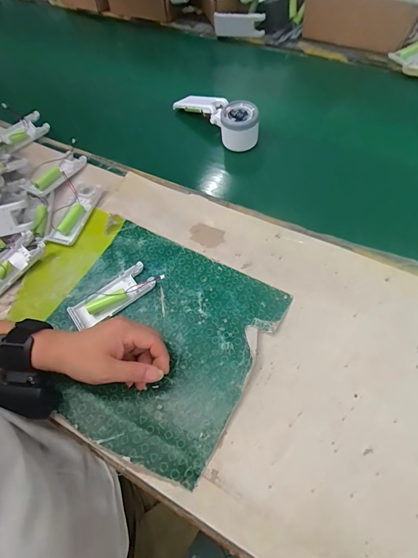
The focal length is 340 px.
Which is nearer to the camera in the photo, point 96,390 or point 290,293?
point 96,390

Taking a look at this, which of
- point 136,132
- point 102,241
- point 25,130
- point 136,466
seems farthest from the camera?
point 136,132

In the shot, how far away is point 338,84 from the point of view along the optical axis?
28.36 inches

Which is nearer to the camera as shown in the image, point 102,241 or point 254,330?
point 254,330

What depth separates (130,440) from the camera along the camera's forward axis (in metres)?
0.346

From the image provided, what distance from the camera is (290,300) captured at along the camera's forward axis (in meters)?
0.410

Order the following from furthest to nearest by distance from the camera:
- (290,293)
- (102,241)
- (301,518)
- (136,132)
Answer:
1. (136,132)
2. (102,241)
3. (290,293)
4. (301,518)

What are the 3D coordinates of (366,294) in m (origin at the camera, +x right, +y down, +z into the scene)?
(0.183, 0.018, 0.400)

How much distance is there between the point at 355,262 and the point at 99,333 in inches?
12.25

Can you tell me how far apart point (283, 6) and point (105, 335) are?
75.7cm

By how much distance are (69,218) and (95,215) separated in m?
0.037

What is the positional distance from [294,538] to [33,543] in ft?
0.678

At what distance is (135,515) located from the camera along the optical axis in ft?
1.346

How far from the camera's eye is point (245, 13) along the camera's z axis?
730 millimetres

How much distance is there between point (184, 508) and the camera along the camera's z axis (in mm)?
315

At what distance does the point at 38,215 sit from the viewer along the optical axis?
0.519m

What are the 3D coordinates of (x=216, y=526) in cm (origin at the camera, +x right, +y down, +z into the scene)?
(0.7, 21.9, 30.5)

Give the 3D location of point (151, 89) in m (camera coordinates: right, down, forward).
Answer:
(-0.194, -0.642, 1.167)

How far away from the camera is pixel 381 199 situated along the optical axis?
0.806m

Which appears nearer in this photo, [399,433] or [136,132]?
[399,433]

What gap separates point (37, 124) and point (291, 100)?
21.72 inches

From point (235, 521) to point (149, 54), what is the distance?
108.2 centimetres

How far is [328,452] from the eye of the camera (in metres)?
0.327
